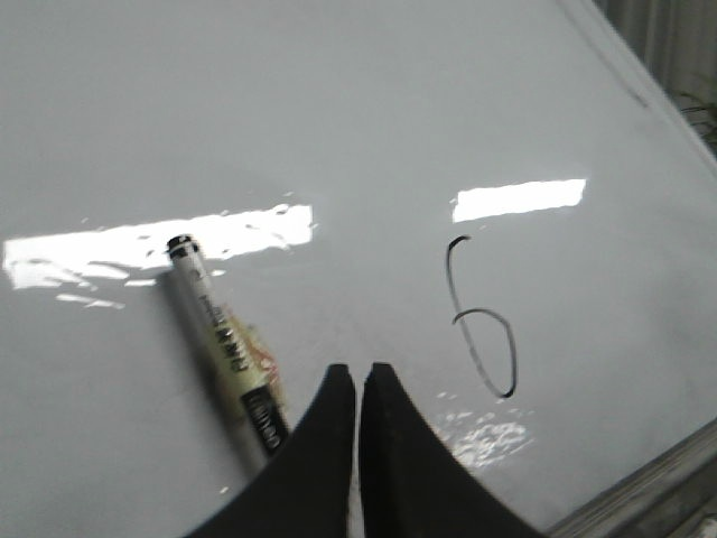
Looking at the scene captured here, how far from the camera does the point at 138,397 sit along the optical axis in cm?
23.7

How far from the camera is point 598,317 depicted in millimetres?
393

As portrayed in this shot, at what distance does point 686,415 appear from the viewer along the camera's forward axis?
0.388 m

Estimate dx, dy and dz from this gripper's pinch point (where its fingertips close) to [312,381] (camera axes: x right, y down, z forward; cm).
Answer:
(-2.3, 3.4, 15.8)

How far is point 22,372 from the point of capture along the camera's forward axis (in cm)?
22.2

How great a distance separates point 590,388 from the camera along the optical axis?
35.8cm

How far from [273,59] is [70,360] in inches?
9.23

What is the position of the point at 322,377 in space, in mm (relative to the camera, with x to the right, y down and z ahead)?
(-19, 66, 278)

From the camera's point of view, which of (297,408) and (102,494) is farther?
(297,408)

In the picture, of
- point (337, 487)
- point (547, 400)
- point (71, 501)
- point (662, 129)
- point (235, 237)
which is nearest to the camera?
point (337, 487)

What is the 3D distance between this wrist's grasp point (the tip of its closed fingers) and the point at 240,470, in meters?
0.148

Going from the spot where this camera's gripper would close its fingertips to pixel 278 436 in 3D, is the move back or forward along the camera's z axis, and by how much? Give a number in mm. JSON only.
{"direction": "forward", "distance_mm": 115}

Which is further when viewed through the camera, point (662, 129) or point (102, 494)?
point (662, 129)

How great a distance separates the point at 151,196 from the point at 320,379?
5.02 inches

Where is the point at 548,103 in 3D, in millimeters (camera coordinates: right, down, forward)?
(172, -130, 505)

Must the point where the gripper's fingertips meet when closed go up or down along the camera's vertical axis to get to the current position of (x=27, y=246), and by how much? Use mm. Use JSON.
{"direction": "up", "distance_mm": 33}

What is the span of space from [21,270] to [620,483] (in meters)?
0.341

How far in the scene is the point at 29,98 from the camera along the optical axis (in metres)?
0.280

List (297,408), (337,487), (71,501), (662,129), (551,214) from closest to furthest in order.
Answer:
(337,487), (71,501), (297,408), (551,214), (662,129)

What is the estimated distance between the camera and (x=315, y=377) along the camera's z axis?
277 mm

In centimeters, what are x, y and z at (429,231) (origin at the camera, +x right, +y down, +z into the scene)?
(4.6, -1.0, 36.1)

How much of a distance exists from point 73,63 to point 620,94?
0.509m

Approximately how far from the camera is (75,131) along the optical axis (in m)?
0.283

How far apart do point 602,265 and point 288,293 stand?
0.257m

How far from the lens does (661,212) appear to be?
49.5 cm

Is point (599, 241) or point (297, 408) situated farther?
point (599, 241)

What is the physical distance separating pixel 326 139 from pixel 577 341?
21.5 cm
